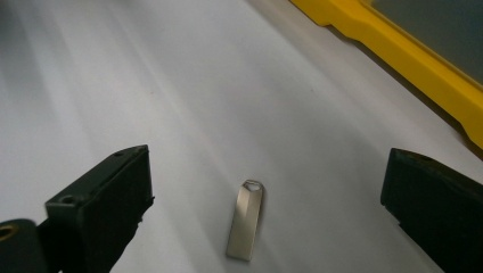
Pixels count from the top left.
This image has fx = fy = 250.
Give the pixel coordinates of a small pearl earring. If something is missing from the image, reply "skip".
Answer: skip
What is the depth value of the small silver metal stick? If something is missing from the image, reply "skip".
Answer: 12.4cm.
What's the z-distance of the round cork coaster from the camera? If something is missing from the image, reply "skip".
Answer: skip
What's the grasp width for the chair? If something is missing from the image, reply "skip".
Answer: skip
